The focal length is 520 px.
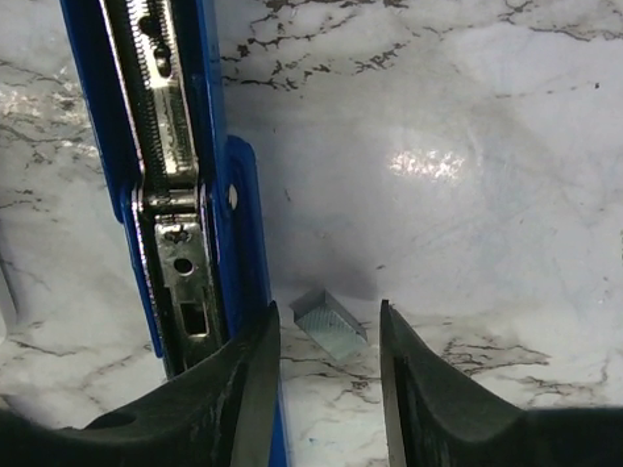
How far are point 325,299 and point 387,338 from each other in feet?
0.130

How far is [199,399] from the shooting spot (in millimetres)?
85

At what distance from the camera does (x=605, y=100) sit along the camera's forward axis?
0.130m

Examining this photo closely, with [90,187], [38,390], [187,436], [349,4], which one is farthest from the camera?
[38,390]

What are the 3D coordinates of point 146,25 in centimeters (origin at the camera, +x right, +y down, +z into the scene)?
(-3.0, -3.8, 9.8)

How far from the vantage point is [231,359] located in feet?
0.343

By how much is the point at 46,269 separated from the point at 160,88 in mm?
76

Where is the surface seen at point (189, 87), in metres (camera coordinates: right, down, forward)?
(-0.024, -0.029, 0.104)

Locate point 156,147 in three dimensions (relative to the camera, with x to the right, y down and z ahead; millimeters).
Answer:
(-32, -18, 110)

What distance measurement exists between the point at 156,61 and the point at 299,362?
10.7 cm

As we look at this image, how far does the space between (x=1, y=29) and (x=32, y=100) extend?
1.6 centimetres

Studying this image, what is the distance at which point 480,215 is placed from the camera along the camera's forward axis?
0.146m

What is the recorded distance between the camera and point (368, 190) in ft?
0.464

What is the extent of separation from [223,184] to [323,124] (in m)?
0.033

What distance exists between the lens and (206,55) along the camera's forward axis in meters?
0.101

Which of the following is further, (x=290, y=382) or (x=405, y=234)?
(x=290, y=382)

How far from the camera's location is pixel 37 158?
0.135 metres

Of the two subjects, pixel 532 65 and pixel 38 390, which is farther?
pixel 38 390

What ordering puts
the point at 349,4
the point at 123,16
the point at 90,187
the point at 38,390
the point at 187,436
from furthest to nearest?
the point at 38,390, the point at 90,187, the point at 349,4, the point at 123,16, the point at 187,436

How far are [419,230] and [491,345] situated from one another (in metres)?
0.054

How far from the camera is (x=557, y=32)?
0.121 metres

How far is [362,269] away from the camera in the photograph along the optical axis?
0.154 m

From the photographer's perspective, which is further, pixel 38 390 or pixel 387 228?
pixel 38 390
